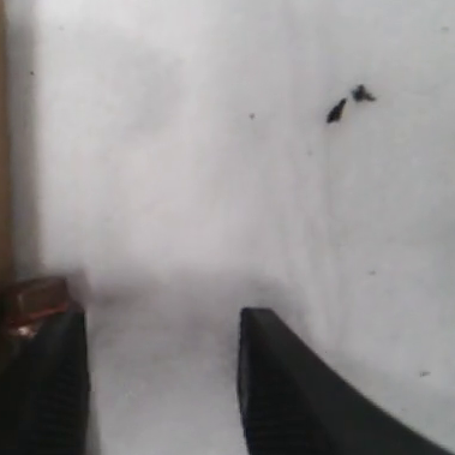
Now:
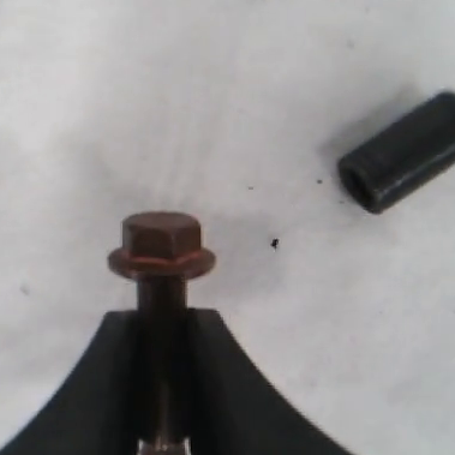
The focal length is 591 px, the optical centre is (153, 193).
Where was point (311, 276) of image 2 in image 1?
out of view
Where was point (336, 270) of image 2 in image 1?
out of view
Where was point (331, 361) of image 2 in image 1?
out of view
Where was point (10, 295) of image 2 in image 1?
out of view
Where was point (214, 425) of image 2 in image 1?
on the gripper
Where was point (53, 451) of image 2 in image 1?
on the gripper
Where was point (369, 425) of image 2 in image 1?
out of view
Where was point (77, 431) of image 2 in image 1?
on the gripper
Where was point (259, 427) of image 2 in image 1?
on the gripper
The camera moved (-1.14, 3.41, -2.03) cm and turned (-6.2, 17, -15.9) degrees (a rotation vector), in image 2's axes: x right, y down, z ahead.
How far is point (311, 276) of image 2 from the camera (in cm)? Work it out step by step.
In image 1: out of view, so can't triangulate
Depth by eye ≈ 16.1 cm
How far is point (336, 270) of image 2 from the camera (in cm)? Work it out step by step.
In image 1: out of view, so can't triangulate
Depth by eye ≈ 16.1 cm
